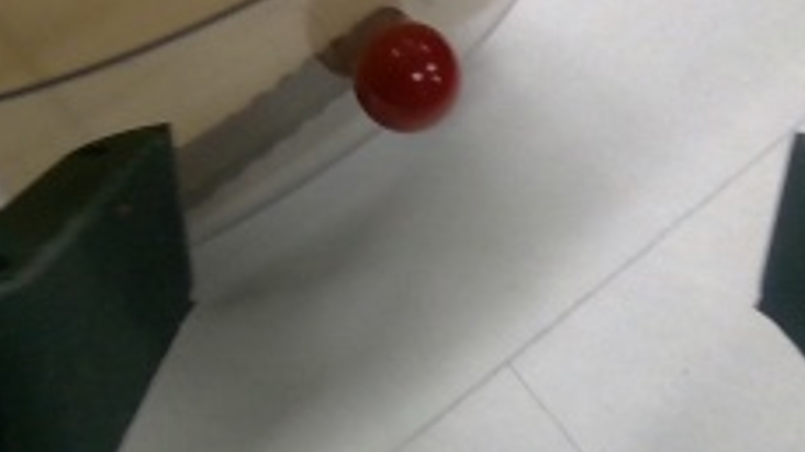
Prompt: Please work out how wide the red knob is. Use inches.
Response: About 0.7 inches

